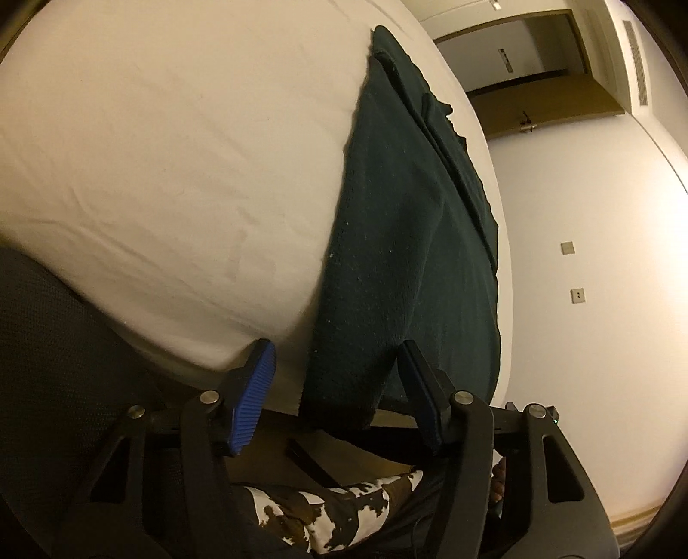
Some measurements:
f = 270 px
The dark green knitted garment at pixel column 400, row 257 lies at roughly 0.186 m from the camera.
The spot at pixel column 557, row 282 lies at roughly 1.359 m from the camera.
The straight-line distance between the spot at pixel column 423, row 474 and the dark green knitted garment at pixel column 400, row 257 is 0.496 m.
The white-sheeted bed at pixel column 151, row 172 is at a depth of 0.081 m.
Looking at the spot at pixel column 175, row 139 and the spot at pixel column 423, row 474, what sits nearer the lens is the spot at pixel column 175, row 139.
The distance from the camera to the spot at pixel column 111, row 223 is 0.072 m.
